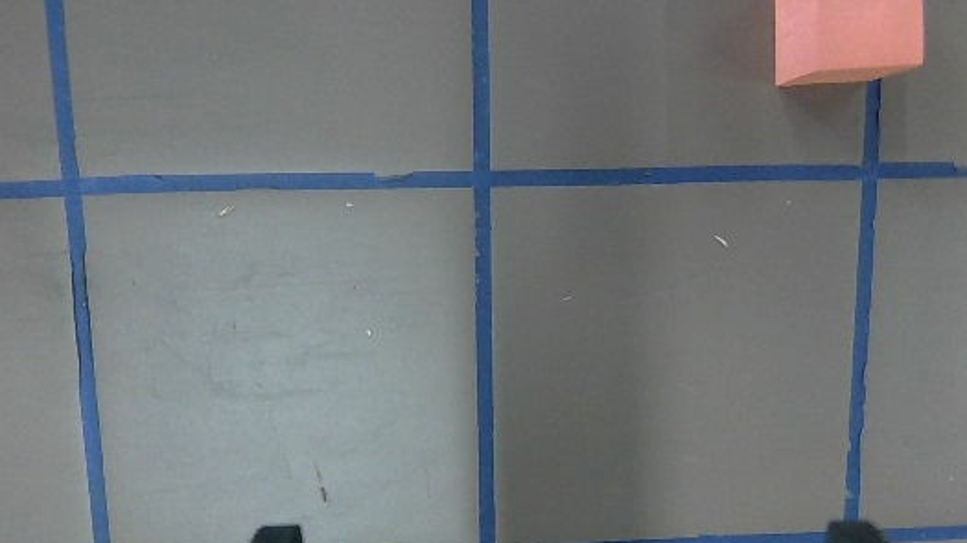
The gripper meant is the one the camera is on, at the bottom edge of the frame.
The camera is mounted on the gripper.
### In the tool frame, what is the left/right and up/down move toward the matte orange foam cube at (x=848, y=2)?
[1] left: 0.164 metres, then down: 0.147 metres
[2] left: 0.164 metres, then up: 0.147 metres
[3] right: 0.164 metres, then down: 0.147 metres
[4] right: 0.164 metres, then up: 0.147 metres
[4] right: 0.164 metres, then up: 0.147 metres

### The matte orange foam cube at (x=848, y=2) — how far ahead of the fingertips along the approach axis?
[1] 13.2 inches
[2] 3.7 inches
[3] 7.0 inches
[1] 13.2 inches

